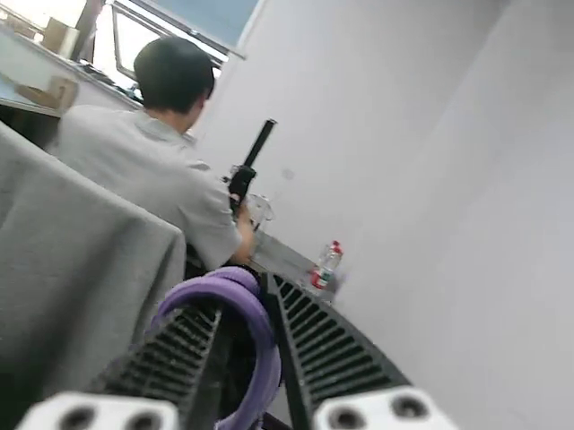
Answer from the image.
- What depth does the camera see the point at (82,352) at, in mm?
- 697 millimeters
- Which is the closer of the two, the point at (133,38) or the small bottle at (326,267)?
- the small bottle at (326,267)
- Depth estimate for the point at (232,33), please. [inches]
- 79.0 inches
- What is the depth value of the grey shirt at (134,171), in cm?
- 95.0 centimeters
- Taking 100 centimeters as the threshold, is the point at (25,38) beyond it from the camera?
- yes
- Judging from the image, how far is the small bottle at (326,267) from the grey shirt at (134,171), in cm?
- 100.8 centimeters
